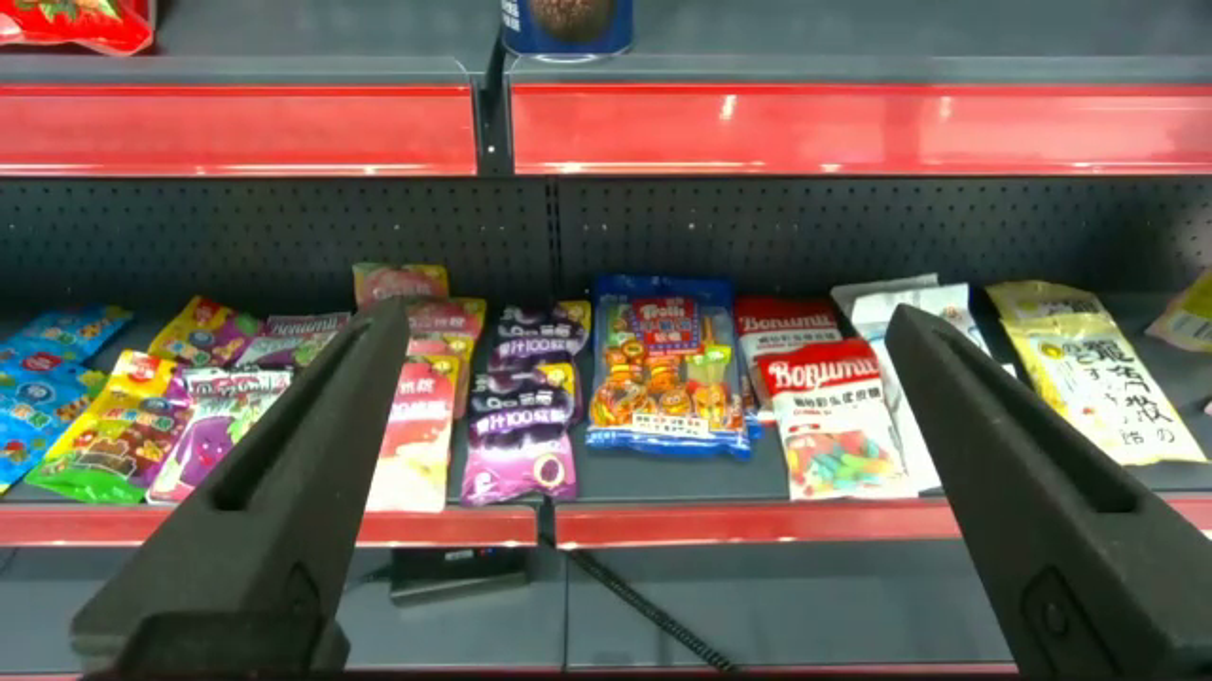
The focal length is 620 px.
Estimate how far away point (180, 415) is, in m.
0.647
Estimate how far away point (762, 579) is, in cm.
92.6
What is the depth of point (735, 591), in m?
0.914
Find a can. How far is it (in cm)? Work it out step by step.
Pixel: (570, 29)
Endpoints: (502, 29), (631, 29)
Size in pixels = 631 - 502 = 129 px
True size ~ 6.0 cm
Depth = focal length * true size / size in pixels = 620 * 6.0 / 129 = 28.8 cm
